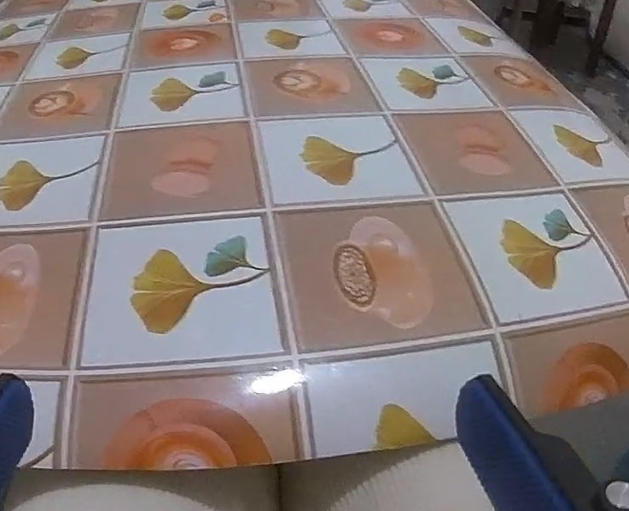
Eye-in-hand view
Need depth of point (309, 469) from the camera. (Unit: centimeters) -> That's 24.2 centimeters.
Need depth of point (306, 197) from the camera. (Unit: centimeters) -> That's 30.1 centimeters.
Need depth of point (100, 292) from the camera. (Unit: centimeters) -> That's 24.1 centimeters.
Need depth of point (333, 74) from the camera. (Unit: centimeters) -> That's 41.3 centimeters.
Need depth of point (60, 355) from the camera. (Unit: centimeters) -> That's 21.4 centimeters.
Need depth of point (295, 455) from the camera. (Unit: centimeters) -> That's 20.2 centimeters.
